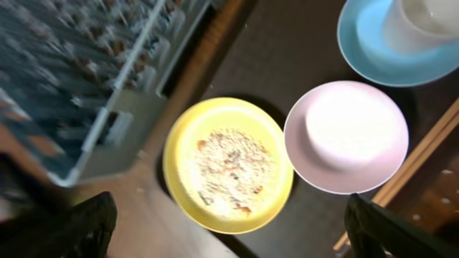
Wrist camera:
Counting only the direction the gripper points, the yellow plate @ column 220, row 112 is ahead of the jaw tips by 23.9 cm.
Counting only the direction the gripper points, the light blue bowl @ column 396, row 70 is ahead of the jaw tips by 19.0 cm.
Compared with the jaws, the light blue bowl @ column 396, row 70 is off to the right.
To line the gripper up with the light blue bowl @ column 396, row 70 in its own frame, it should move 18.7 cm right and 2.3 cm up.
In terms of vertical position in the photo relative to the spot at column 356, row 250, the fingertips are further up.
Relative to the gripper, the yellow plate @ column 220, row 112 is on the left.
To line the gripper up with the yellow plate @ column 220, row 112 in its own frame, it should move 1.1 cm left and 4.6 cm down.
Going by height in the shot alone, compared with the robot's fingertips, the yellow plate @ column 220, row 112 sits higher.
